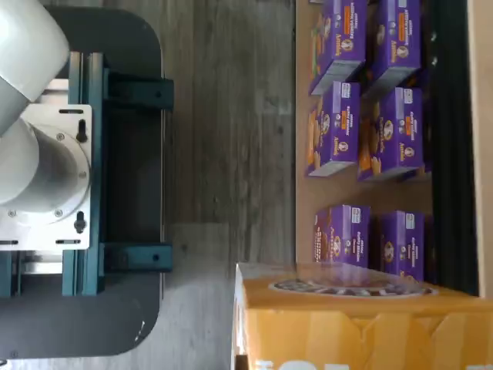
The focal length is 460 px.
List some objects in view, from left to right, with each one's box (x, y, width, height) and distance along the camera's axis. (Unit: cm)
1. purple snack box: [307, 82, 53, 95], 77.4 cm
2. purple snack box: [309, 0, 58, 95], 79.3 cm
3. purple snack box: [314, 205, 56, 63], 77.1 cm
4. purple snack box: [364, 0, 57, 99], 80.0 cm
5. purple snack box: [373, 88, 51, 92], 78.7 cm
6. purple snack box: [381, 210, 43, 71], 76.4 cm

